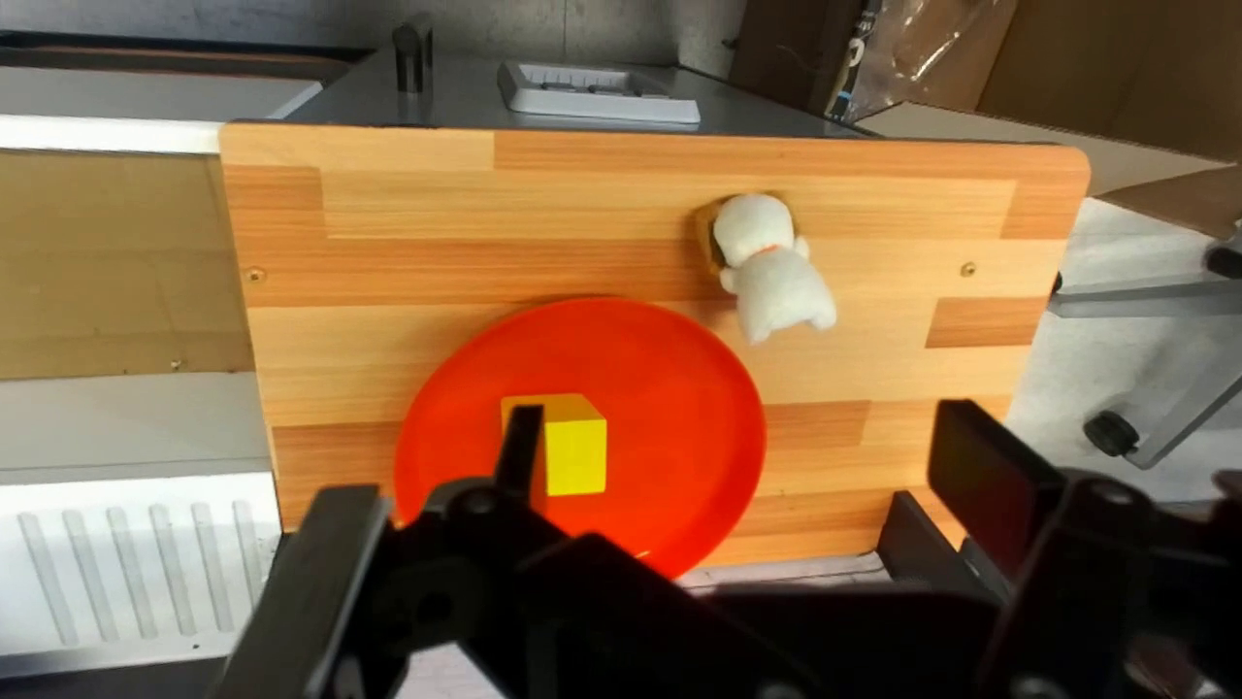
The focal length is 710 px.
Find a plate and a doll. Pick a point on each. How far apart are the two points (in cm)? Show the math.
Plate: at (670, 387), depth ~ 36.6 cm
Doll: at (776, 281), depth ~ 32.1 cm
Difference in the image plane ~ 6.7 cm
Depth difference = 36.6 - 32.1 = 4.5 cm
Distance = sqrt(difference in the image plane**2 + depth difference**2) = sqrt(6.7**2 + 4.5**2) = 8.1 cm
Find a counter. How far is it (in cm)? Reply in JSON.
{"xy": [583, 209], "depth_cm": 32.6}
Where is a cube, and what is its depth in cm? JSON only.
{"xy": [576, 457], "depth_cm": 33.9}
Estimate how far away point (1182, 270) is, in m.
1.12
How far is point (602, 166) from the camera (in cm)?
31.9
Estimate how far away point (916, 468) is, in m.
0.43
